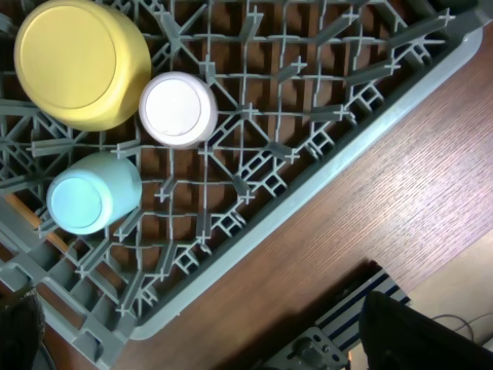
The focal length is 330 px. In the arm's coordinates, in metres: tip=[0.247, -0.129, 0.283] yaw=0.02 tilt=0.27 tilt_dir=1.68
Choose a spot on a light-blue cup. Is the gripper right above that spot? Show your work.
Light-blue cup: pixel (93, 193)
Where the gripper would land: (206, 175)
Gap right in the picture ≈ -0.093 m
Gap up in the picture ≈ -0.004 m
Picture right, in the arm's axes = (cos(yaw), sin(yaw)) = (cos(0.02), sin(0.02)) = (1.000, 0.020)
Picture up, in the arm's axes = (-sin(yaw), cos(yaw)) = (-0.020, 1.000)
Move = gap right · picture right + gap up · picture up = -0.093 · (1.000, 0.020) + (-0.004) · (-0.020, 1.000) = (-0.093, -0.006) m
Goal = tip + move = (0.247, -0.129) + (-0.093, -0.006) = (0.154, -0.135) m
Distance to move = √((-0.093)² + (-0.006)²) = 0.093 m
Lined up (within 0.02 m)? 0.093 ≥ 0.02, so no
